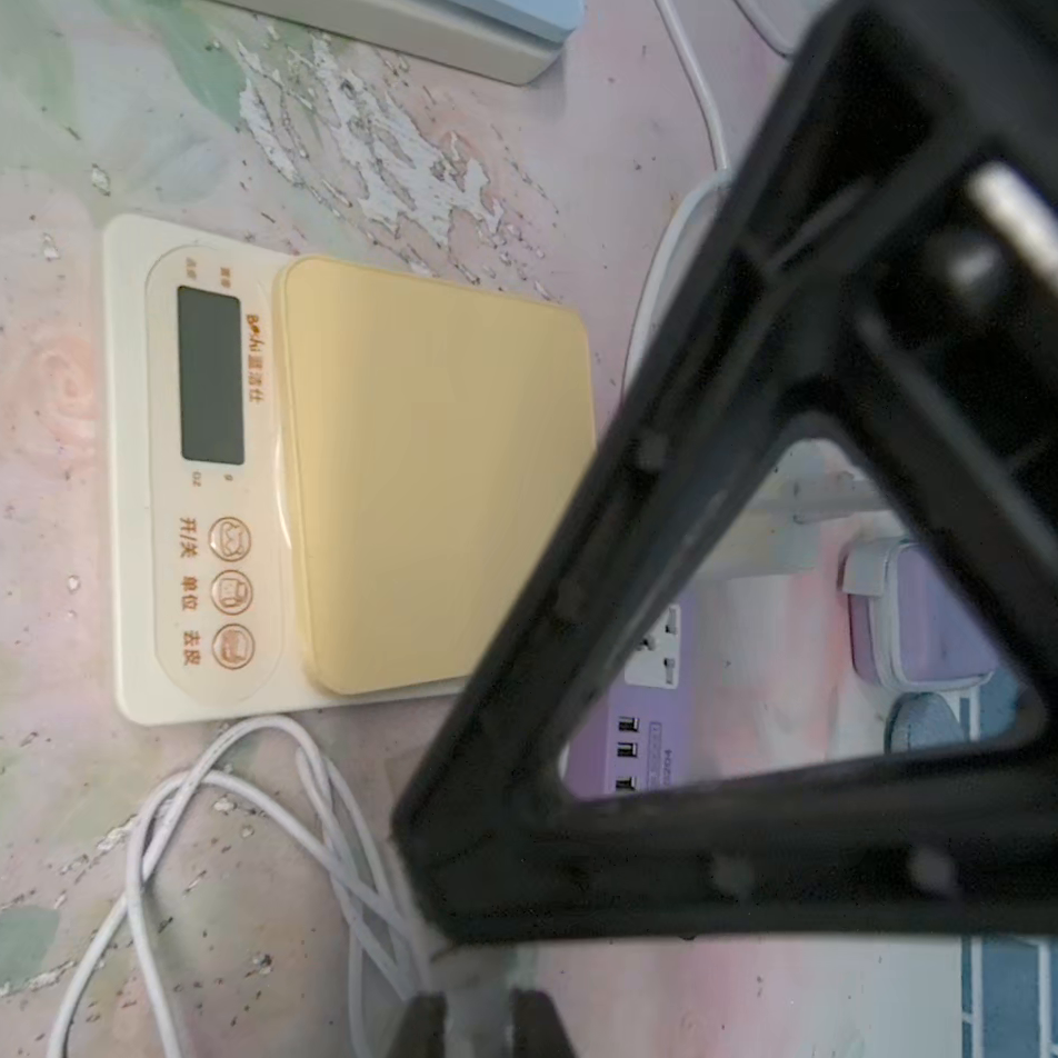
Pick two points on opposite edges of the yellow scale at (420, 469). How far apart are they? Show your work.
Physical span ≈ 13.1 cm
Opposite edges: (346, 261), (359, 699)
Span in the image = √((359 - 346)² + (699 - 261)²) = 438 px
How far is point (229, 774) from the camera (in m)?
0.240
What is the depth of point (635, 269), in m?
0.372
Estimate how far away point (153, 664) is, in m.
0.212
